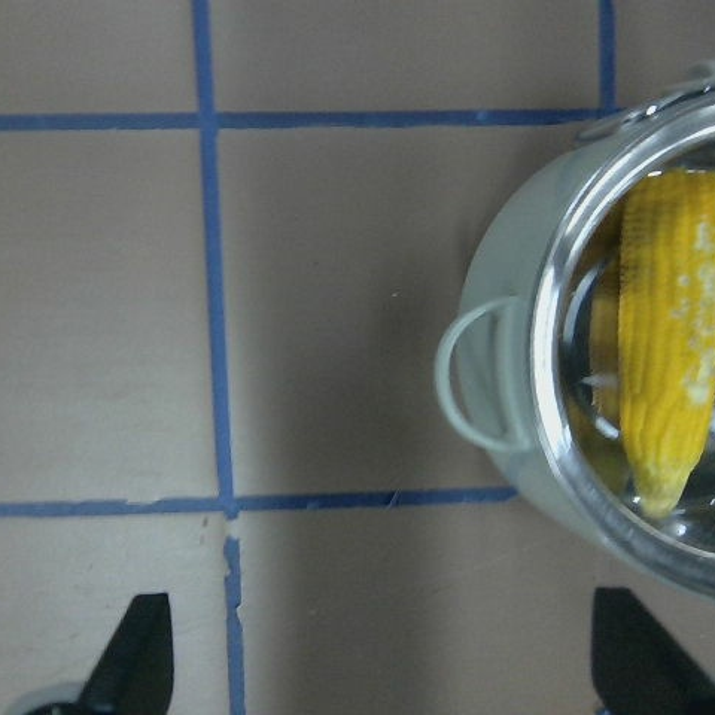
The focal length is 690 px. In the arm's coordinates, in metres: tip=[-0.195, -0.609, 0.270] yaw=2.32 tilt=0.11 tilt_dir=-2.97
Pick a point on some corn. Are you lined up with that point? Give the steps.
Corn: at (678, 212)
Spot straight below the gripper: (321, 442)
Error right in the picture ~ 0.174 m
Error up in the picture ~ 0.124 m
Picture right, in the arm's axes = (cos(yaw), sin(yaw)) = (cos(2.32), sin(2.32)) = (-0.681, 0.732)
Picture up, in the arm's axes = (-sin(yaw), cos(yaw)) = (-0.732, -0.681)
Move = error right * picture right + error up * picture up = 0.174 * (-0.681, 0.732) + 0.124 * (-0.732, -0.681) = (-0.209, 0.043) m
Goal = tip + move = (-0.195, -0.609) + (-0.209, 0.043) = (-0.404, -0.566) m
Distance to move = sqrt((-0.209)**2 + 0.043**2) = 0.213 m
Lined up (within 0.02 m)? 0.213 >= 0.02, so no
